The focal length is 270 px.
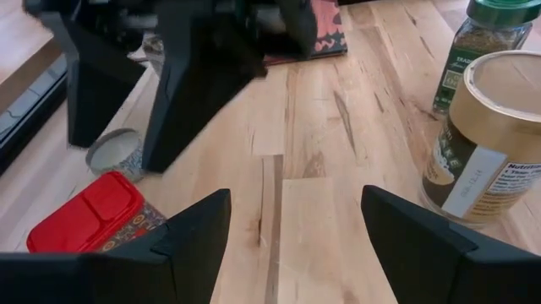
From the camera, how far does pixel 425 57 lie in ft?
1.103

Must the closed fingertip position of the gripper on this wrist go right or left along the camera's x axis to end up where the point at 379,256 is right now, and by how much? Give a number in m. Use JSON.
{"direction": "right", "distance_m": 0.026}

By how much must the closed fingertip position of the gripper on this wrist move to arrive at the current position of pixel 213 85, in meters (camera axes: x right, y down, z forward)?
(-0.040, -0.054, 0.027)

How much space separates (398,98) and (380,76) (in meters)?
0.044

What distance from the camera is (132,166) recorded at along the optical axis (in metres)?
0.272

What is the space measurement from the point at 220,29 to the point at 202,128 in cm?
5.0

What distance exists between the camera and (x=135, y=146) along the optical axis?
274mm

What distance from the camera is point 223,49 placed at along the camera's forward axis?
5.09 inches

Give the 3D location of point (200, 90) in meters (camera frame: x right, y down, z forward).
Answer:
(-0.035, -0.031, 0.132)

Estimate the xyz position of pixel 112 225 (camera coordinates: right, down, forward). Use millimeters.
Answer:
(-96, 42, 162)

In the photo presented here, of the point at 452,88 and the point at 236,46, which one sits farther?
the point at 452,88

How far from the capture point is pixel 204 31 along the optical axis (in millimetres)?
117

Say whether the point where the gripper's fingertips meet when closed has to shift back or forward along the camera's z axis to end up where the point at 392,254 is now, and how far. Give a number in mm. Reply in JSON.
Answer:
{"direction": "back", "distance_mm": 26}

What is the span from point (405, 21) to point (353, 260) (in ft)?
1.180

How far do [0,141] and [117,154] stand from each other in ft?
0.740

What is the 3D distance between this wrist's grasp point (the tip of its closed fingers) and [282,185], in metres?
0.145

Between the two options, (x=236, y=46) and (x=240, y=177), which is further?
(x=240, y=177)

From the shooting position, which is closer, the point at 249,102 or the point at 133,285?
the point at 133,285

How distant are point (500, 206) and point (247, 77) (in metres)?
0.176

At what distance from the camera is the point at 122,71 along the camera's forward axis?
7.24 inches

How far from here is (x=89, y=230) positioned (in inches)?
6.32

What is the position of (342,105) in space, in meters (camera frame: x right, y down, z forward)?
(0.079, -0.056, 0.308)

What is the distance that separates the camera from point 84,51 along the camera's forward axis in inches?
6.37

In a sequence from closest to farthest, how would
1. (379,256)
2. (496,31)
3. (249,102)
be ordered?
(379,256), (496,31), (249,102)

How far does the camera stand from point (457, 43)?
223 mm

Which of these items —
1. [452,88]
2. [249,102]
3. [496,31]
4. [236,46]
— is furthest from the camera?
[249,102]

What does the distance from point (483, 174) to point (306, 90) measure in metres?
0.217
